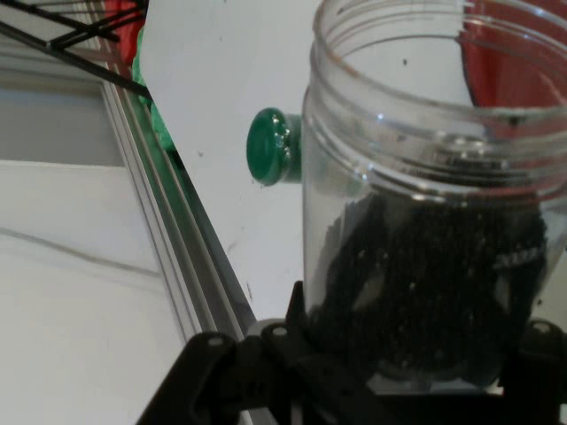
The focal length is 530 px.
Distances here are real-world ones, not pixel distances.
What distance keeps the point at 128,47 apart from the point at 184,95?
46.7 cm

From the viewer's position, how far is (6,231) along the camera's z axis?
0.711 m

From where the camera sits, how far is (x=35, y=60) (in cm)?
100.6

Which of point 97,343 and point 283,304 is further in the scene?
point 97,343

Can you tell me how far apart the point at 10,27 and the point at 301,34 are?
1.623 ft

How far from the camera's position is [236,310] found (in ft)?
2.114

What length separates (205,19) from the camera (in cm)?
57.4

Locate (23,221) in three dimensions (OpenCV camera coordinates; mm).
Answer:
(-353, 13, 733)

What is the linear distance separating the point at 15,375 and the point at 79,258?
0.186 meters

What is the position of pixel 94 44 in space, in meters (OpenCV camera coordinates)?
(-0.381, -0.338, 1.086)

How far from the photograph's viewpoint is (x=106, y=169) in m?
0.883

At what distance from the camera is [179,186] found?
0.806 m

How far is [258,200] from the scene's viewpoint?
470mm

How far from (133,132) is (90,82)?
9.55 inches

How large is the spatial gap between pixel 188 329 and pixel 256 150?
42.8cm

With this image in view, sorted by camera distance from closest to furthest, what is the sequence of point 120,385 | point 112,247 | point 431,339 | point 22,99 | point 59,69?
point 431,339, point 120,385, point 112,247, point 22,99, point 59,69

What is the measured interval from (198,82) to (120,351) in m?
0.326

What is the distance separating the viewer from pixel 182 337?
65.2 centimetres

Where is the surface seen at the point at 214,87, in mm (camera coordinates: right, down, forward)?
(-71, -129, 552)

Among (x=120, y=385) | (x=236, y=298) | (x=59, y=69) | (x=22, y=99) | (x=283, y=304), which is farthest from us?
(x=59, y=69)

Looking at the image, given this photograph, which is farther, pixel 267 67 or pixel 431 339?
pixel 267 67

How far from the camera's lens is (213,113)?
1.821 ft

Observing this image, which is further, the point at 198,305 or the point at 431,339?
the point at 198,305
